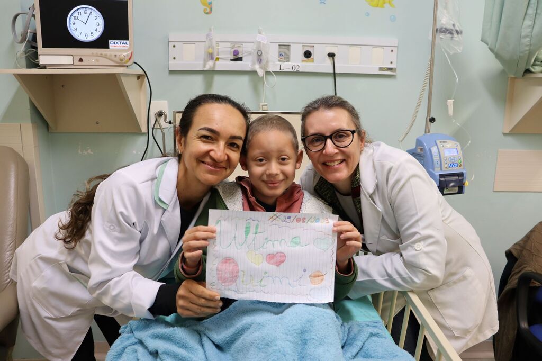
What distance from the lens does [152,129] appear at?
1.92 metres

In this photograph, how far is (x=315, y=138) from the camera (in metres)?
1.20

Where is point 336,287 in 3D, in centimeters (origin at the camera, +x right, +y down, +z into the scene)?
(19, 32, 111)

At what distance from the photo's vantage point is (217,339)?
3.20ft

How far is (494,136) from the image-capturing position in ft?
6.64

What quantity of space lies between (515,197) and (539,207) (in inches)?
6.3

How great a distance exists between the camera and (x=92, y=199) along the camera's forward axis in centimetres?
127

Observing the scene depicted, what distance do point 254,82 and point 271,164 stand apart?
913 mm

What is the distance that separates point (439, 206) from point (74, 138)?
1.74m

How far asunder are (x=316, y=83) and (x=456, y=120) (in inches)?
30.5

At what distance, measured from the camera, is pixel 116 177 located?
112cm

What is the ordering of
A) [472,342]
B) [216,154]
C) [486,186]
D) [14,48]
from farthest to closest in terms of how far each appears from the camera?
[486,186] → [14,48] → [472,342] → [216,154]

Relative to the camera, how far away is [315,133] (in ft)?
3.91

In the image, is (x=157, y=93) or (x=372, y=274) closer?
(x=372, y=274)

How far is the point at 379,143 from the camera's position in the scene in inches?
54.2

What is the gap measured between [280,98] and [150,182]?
0.99 metres

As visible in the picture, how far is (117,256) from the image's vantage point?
43.1 inches

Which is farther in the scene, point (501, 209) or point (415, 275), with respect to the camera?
point (501, 209)

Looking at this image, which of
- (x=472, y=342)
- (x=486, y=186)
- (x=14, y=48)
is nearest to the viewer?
(x=472, y=342)

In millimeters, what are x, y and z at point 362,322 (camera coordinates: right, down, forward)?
(263, 407, 1079)

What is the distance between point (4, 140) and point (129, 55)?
29.6 inches

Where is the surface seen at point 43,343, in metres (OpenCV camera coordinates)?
(-0.86, 0.61, 1.42)

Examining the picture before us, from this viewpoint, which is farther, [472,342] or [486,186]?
[486,186]
